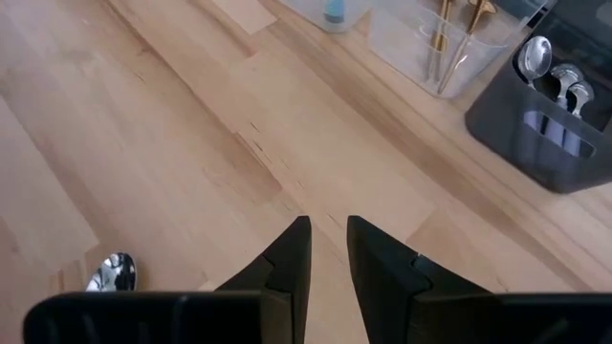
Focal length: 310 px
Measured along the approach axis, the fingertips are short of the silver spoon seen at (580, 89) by 0.25 metres.
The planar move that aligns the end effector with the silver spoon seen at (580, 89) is 0.29 metres to the right and 0.02 metres up.
